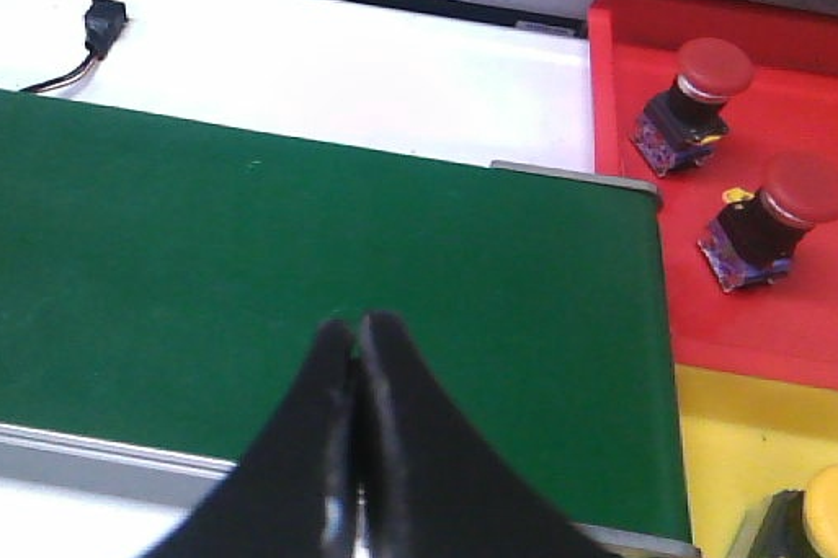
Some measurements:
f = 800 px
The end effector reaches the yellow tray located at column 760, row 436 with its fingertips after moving 0.181 meters right, 0.175 meters down and 0.204 meters forward.
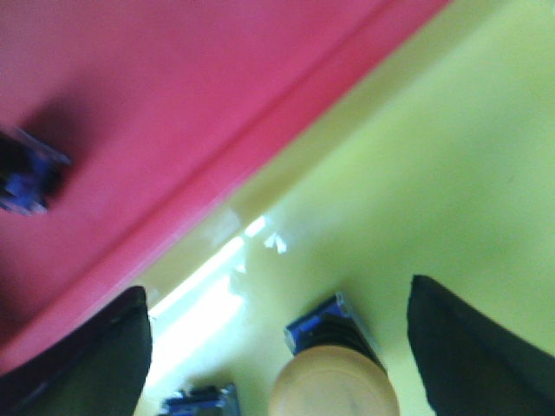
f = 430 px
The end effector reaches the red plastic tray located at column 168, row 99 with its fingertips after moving 0.055 meters left, 0.043 meters up and 0.114 meters forward.
